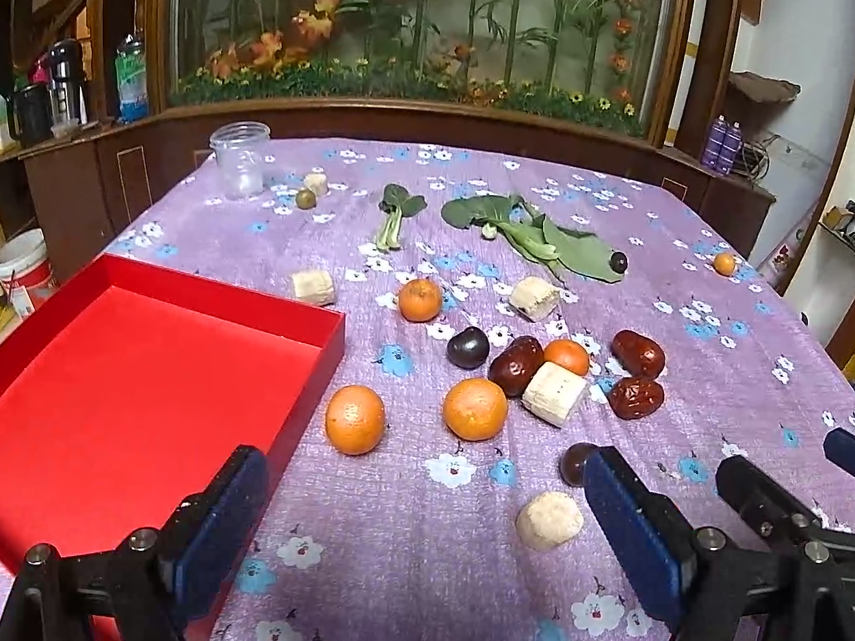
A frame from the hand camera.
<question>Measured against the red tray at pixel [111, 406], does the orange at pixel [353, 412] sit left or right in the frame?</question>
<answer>right</answer>
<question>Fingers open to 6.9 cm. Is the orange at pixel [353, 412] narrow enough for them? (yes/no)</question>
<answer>yes</answer>
